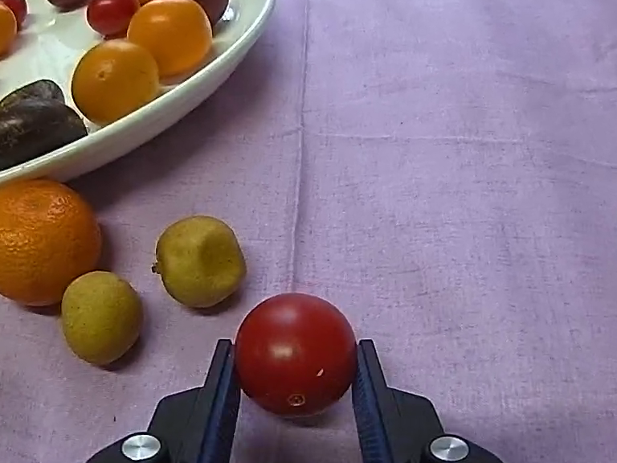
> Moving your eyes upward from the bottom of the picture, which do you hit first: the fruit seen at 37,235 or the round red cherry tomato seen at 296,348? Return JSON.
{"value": "the round red cherry tomato"}
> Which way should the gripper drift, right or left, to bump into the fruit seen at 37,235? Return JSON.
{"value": "left"}
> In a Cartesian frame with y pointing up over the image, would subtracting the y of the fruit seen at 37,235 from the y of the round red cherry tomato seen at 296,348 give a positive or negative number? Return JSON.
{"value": "negative"}
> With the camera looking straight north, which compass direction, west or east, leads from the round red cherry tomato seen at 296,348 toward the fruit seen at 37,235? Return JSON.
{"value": "west"}
